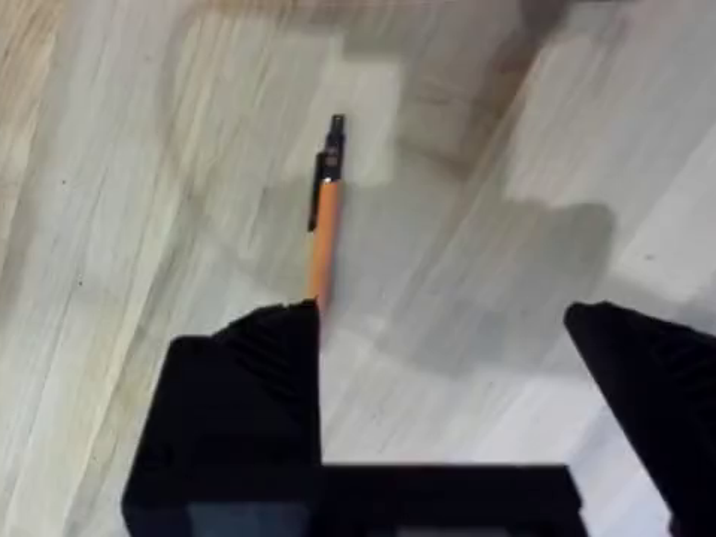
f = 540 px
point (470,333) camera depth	32 cm.
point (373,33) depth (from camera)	27 cm.
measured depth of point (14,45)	28 cm.
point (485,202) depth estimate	29 cm.
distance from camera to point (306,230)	31 cm.
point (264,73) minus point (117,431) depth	-9 cm.
